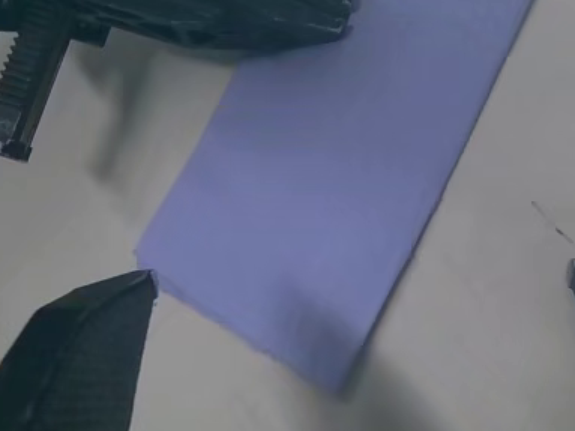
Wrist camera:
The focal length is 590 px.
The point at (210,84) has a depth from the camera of 0.18 m.
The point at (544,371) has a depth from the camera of 0.10 m.
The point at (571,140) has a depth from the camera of 0.11 m.
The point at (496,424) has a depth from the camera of 0.10 m.
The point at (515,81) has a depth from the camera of 0.12 m.
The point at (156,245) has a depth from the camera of 0.17 m.
